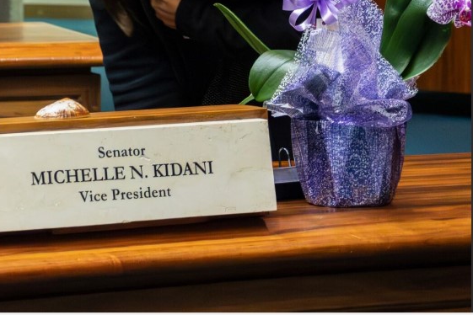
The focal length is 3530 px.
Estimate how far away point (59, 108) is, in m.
3.679
